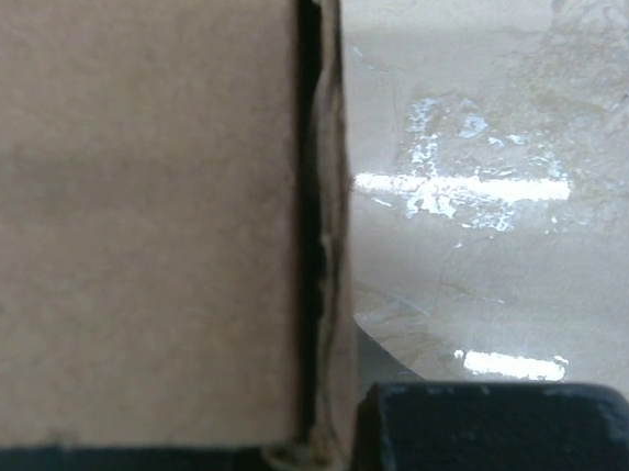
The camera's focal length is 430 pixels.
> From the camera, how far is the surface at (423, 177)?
0.270 m, roughly.
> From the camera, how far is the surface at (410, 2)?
0.272 m, roughly.
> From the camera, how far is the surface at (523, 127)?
0.259 m, roughly.
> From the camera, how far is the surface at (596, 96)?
0.250 m, roughly.
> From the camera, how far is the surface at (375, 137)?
0.276 m, roughly.
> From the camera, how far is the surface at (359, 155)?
0.278 m, roughly.
